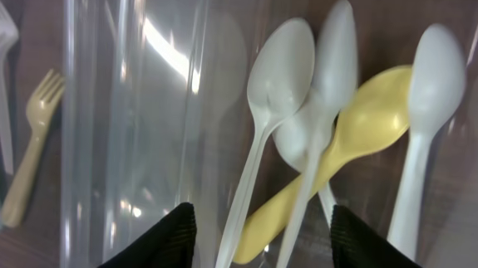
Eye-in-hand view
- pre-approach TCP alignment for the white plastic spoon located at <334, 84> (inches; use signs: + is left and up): -1.5, 1.1
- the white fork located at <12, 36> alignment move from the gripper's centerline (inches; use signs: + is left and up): 8.2, 1.6
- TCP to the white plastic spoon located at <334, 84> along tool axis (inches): 2.6
